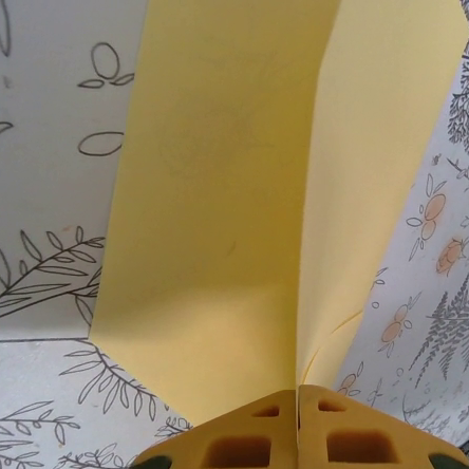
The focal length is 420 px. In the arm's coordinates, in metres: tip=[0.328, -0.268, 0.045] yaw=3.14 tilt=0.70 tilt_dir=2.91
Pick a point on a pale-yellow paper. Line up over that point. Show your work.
Pale-yellow paper: at (248, 235)
Spot straight below the gripper: (220, 329)
Offset right in the image ≈ 0.012 m
Offset up in the image ≈ 0.026 m
Image right, in the arm's axes = (cos(yaw), sin(yaw)) = (cos(3.14), sin(3.14)) = (-1.000, 0.002)
Image up, in the arm's axes = (-sin(yaw), cos(yaw)) = (-0.002, -1.000)
Move = offset right · image right + offset up · image up = 0.012 · (-1.000, 0.002) + 0.026 · (-0.002, -1.000) = (-0.012, -0.026) m
New position = tip + move = (0.328, -0.268) + (-0.012, -0.026) = (0.316, -0.294) m
Length of the move = √((-0.012)² + (-0.026)²) = 0.029 m
Lined up already (within 0.02 m)? 0.029 ≥ 0.02, so no
